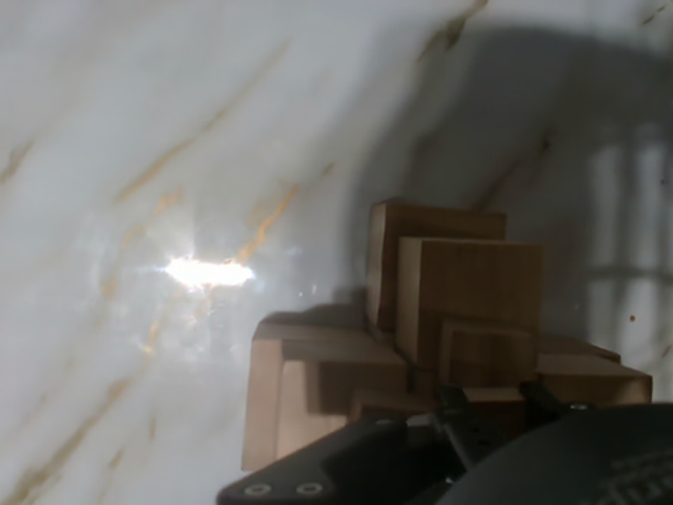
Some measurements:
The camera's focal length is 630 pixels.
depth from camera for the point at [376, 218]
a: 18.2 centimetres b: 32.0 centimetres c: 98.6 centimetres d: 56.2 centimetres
b

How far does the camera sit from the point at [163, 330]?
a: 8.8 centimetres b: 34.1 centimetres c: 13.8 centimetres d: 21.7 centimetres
b

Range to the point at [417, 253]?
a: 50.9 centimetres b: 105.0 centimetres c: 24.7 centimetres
c

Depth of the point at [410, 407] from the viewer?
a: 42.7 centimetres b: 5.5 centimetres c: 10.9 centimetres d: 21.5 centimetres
d

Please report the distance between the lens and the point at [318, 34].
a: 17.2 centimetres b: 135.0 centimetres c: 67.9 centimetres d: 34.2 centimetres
d

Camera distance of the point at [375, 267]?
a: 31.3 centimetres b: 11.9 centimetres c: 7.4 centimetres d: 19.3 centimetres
a

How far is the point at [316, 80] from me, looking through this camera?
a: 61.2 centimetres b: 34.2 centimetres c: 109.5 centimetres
b

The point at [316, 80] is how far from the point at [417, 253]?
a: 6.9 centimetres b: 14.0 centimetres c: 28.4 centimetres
b

